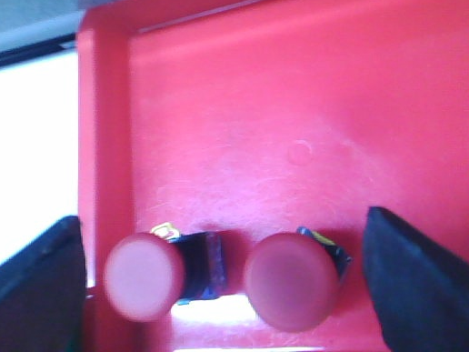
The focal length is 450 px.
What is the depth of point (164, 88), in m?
0.308
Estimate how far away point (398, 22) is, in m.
0.266
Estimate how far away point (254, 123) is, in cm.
28.0
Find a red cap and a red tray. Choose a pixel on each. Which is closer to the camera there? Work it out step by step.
Red cap: at (291, 279), depth ~ 17.7 cm
Red tray: at (251, 122), depth ~ 28.1 cm
Compare the depths: 17.7 < 28.1
Closer: red cap
